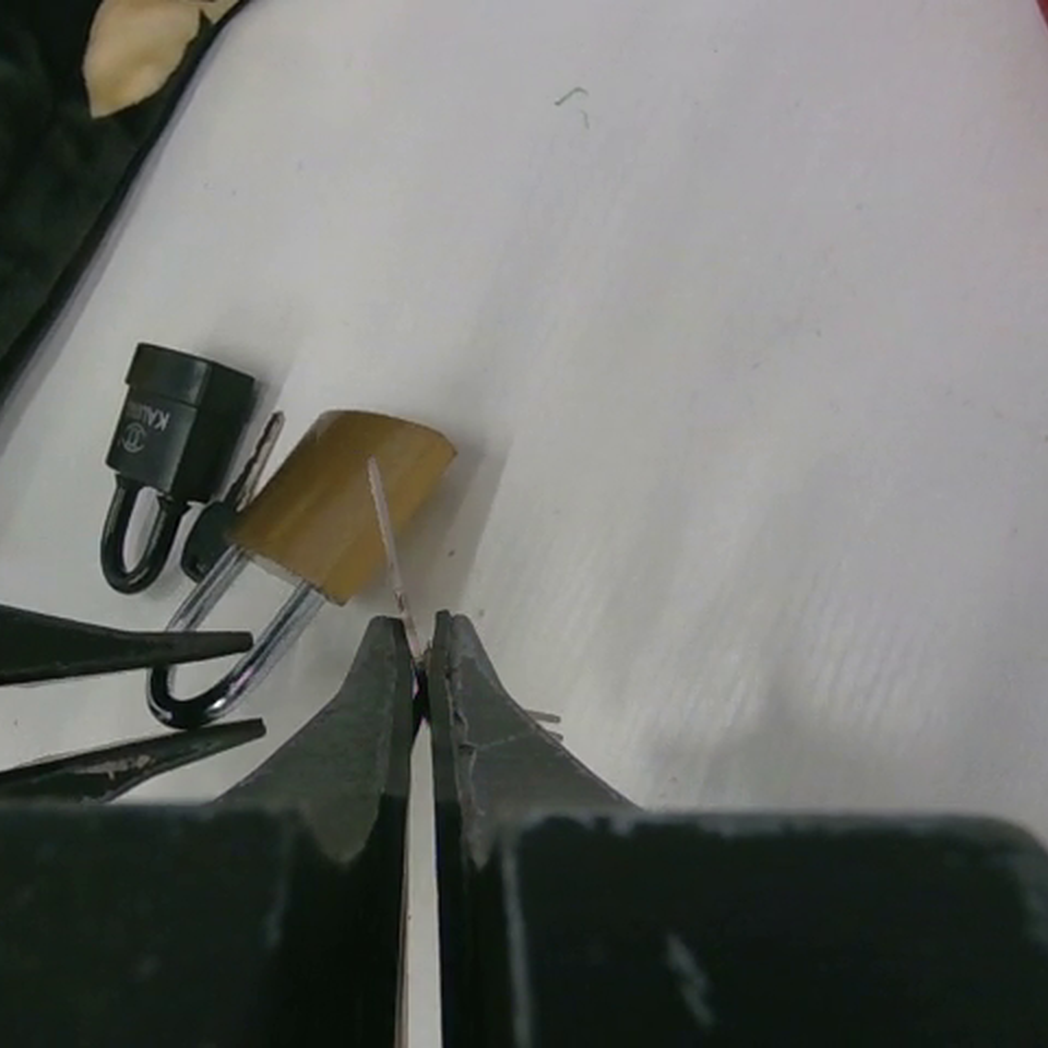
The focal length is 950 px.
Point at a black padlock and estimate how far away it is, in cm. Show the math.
Position in the image: (186, 409)
Edges: (133, 592), (199, 359)
Size in the image = √((199 − 133)² + (592 − 359)²) = 242 px
Actual size ≈ 8.4 cm
Depth = focal length × actual size ÷ size in the image = 950 × 8.4 ÷ 242 = 33.0 cm
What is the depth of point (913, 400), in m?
0.183
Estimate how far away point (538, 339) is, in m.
0.252
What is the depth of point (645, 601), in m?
0.210
